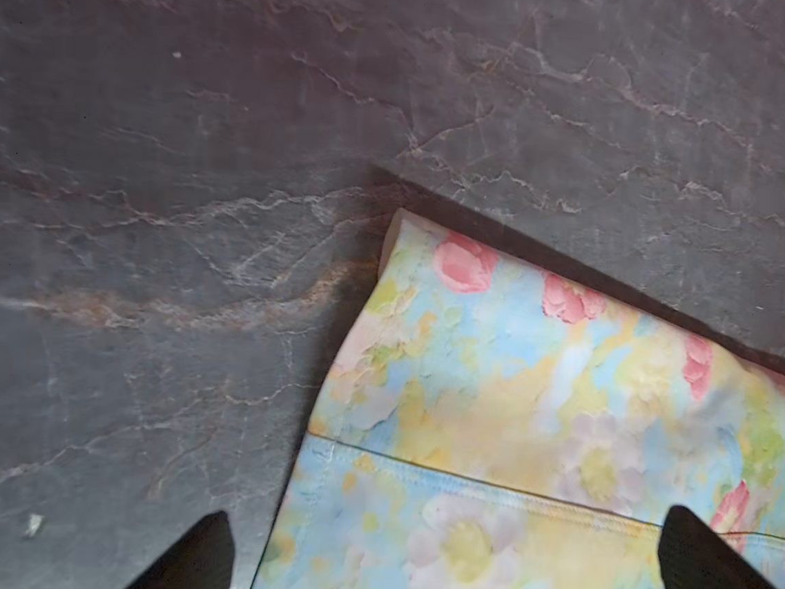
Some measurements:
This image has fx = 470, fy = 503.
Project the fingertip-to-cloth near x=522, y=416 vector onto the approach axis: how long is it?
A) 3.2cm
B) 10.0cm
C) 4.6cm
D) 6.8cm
B
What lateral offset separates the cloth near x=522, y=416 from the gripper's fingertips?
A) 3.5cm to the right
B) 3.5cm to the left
A
